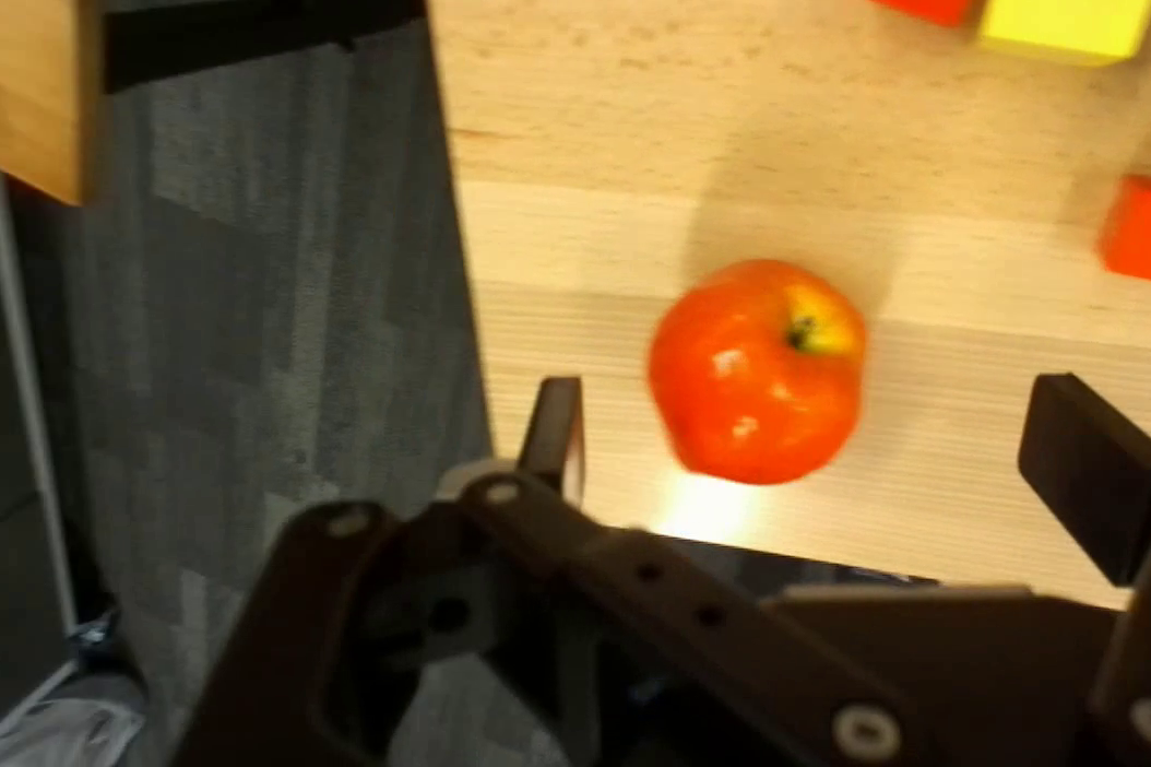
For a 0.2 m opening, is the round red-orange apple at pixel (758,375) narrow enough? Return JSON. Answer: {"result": true}
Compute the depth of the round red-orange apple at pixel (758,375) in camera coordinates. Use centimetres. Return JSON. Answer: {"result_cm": 25.3}
